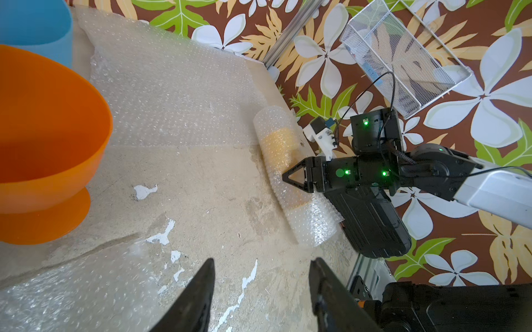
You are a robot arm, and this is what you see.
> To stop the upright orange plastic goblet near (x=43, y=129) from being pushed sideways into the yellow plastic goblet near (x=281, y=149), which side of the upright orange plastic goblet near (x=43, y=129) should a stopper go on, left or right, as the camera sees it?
right
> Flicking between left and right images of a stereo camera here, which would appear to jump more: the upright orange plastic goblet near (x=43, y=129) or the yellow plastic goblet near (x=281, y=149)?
the upright orange plastic goblet
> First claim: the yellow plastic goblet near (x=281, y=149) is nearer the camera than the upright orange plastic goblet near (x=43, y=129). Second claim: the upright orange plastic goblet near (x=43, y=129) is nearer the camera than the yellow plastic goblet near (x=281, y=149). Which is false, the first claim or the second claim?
the first claim
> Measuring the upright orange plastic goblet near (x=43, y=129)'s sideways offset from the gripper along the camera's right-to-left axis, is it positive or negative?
positive
